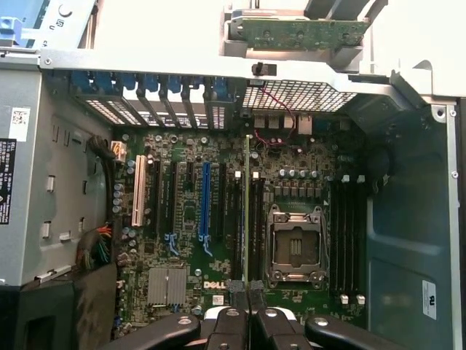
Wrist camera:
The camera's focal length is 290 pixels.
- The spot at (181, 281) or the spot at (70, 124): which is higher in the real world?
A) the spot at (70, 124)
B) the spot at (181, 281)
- A
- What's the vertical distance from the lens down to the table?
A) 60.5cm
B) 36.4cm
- B
